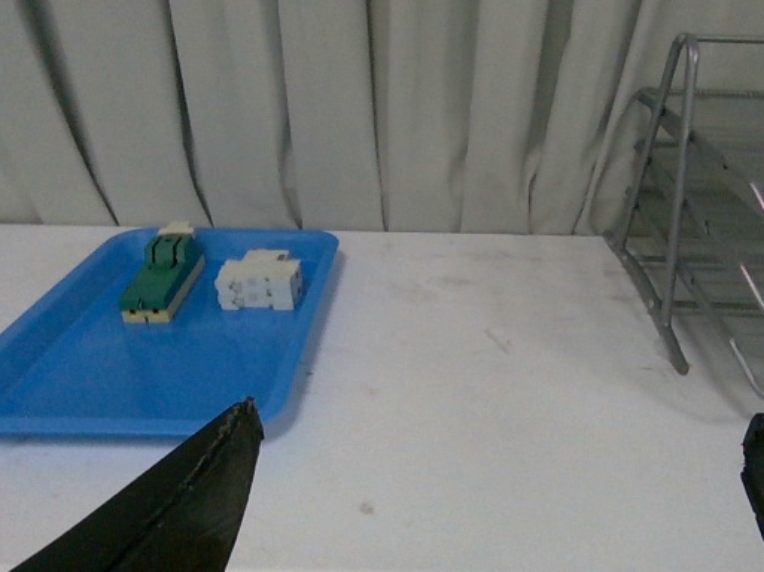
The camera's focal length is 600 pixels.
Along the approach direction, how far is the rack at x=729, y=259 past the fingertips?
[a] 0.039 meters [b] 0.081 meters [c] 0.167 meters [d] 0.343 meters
d
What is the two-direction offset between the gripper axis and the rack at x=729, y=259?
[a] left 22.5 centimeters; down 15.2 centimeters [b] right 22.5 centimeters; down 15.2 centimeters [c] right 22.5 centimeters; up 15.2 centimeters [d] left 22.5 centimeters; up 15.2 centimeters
b
